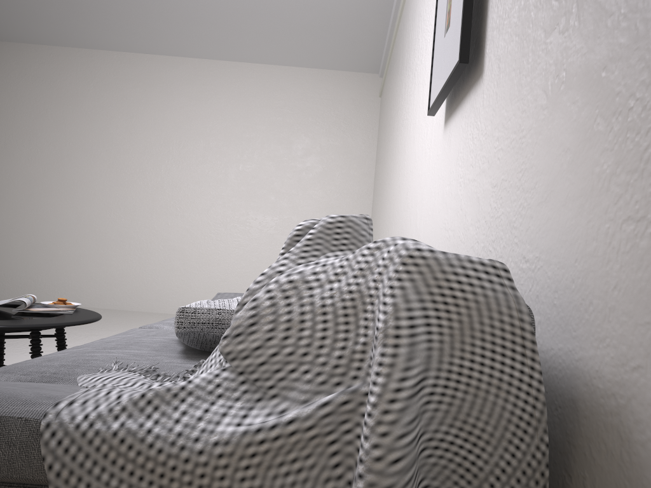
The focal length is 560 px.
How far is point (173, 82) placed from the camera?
7062 millimetres

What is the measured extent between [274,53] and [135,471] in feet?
21.4

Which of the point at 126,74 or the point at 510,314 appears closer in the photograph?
the point at 510,314

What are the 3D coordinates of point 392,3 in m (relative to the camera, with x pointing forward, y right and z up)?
(5.21, 0.41, 2.23)

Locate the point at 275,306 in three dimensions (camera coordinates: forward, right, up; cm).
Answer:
(87, -11, -10)

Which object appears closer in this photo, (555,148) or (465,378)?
(465,378)

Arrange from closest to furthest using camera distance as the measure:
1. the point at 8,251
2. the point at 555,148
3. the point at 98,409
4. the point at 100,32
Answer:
the point at 98,409
the point at 555,148
the point at 100,32
the point at 8,251

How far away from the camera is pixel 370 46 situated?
6.25 meters

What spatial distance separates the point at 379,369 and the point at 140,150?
274 inches

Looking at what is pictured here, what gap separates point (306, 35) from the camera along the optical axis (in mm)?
6096

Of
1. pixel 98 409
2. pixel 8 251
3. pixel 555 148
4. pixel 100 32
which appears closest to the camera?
pixel 98 409

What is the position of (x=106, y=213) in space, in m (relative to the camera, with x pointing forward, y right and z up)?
(6.98, -2.99, 0.38)

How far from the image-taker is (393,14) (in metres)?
5.34

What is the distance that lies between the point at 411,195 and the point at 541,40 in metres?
1.97

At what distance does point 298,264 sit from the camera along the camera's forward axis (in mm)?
990

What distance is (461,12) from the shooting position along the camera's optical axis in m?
1.67

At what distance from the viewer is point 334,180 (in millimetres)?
7050

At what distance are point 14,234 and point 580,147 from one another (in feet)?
24.7

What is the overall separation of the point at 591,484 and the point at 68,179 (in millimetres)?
7377

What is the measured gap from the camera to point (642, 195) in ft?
2.30

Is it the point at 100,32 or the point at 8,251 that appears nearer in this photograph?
the point at 100,32

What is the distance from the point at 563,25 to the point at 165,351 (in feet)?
4.07

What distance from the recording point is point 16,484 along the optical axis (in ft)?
2.56
